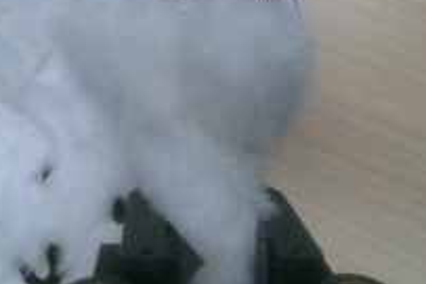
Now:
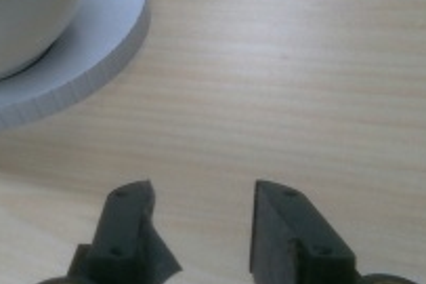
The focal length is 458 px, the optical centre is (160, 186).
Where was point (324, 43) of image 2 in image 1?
out of view
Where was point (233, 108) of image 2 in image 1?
[360, 194]
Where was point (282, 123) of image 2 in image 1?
[399, 222]
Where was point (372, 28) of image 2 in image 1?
out of view
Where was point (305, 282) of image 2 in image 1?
on the gripper
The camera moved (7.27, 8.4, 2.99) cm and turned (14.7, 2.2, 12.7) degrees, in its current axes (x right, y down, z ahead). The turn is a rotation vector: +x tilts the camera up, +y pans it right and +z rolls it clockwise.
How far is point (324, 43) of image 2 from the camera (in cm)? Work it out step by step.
In image 1: out of view, so can't triangulate
Depth ≈ 23.9 cm
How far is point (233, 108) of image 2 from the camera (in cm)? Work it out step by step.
In image 1: (360, 194)
Lens distortion: small
Without the rotation = (360, 194) rotated by (-14.7, -2.2, -12.7) degrees = (354, 269)
Parallax in y = 269 - 108 = 161 px
Pixels from centre = 269 - 186 = 83 px
Depth = (focal length * move down - pixels from centre * move ahead) / parallax = (458 * 8.4 - 83 * 2.99) / 161 = (3847.2 - 248.17) / 161 = 3599.03 / 161 = 22.4 cm
